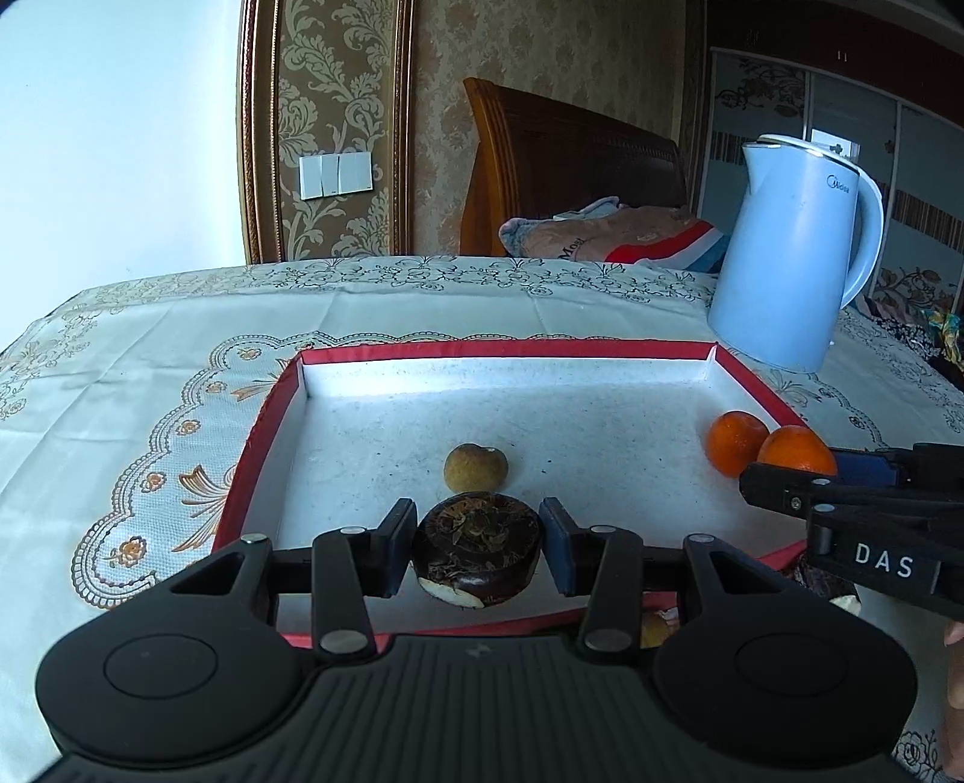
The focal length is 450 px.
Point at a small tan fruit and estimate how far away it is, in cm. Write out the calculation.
Pixel: (475, 469)
Edge pixels: (443, 470), (509, 465)
Size in pixels = √((509 - 443)² + (470 - 465)²) = 66 px
Actual size ≈ 3.2 cm
Depth = focal length × actual size / size in pixels = 450 × 3.2 / 66 = 21.8 cm
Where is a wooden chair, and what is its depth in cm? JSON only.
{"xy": [566, 162], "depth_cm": 130.2}
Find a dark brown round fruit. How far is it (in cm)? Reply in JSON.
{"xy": [475, 552], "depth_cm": 12.6}
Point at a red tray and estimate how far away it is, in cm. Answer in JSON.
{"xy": [506, 350], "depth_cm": 29.8}
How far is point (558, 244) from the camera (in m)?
1.040
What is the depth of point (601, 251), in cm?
101.9
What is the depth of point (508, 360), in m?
0.299
